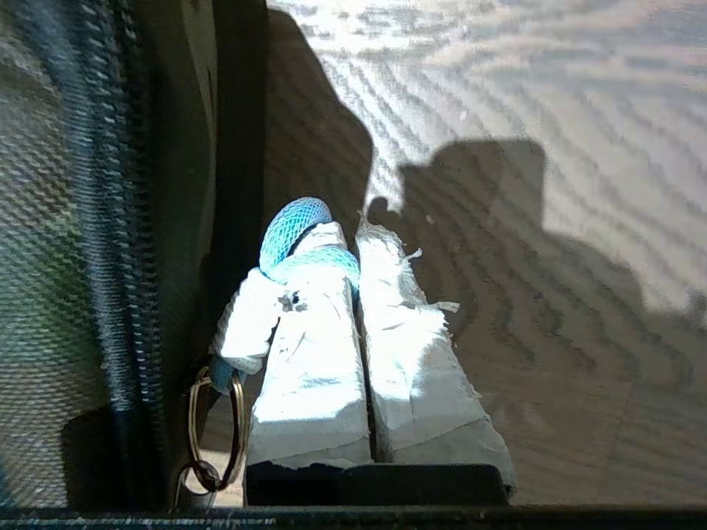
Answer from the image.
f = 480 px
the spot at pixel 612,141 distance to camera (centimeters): 22.4
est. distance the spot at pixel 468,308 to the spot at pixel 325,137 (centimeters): 11.1
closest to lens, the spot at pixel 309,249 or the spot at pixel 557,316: spot at pixel 309,249
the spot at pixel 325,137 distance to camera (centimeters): 23.0
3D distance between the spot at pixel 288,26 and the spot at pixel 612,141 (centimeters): 15.9
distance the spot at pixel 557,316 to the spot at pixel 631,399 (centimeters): 5.9
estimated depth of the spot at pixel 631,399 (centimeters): 24.9
